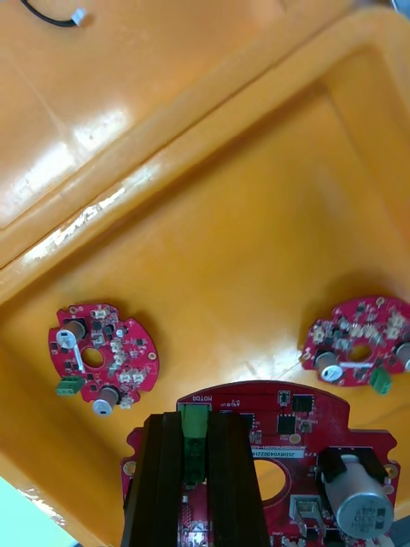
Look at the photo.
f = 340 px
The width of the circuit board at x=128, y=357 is 87 mm.
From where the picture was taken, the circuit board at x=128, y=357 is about 257 mm away.
